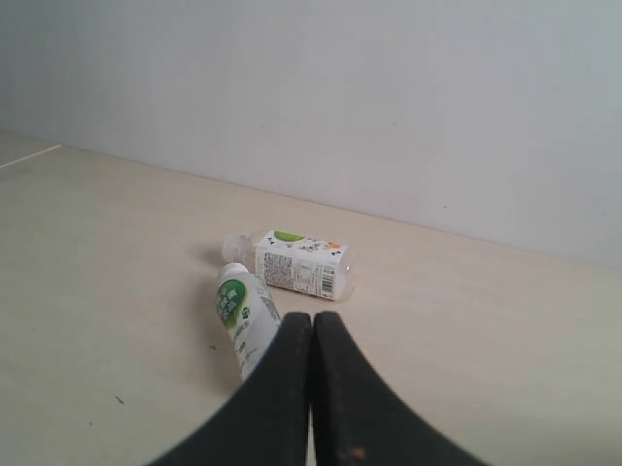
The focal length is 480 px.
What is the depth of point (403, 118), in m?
0.741
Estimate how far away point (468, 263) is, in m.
0.715
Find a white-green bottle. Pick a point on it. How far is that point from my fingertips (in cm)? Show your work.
Where the fingertips would meet: pixel (307, 341), depth ≈ 12.0 cm
White-green bottle: pixel (245, 305), depth ≈ 51.9 cm
Ahead = object depth − fingertip depth = 51.9 − 12.0 = 39.9 cm
Right of the fingertips ≈ -6.9 cm
Down from the fingertips ≈ 6.7 cm
Total distance = √(ahead² + right² + down²) = √(39.9² + (-6.9)² + 6.7²) = 41.0 cm
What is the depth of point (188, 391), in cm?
49.1
